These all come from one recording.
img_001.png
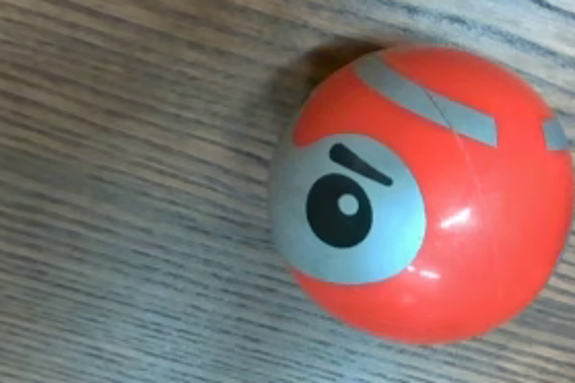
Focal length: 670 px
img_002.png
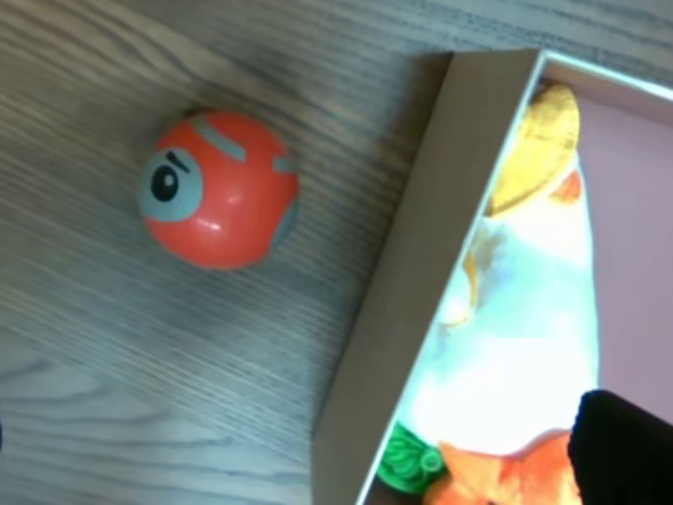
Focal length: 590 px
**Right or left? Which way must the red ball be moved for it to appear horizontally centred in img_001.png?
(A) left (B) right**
A

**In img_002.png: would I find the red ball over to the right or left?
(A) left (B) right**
A

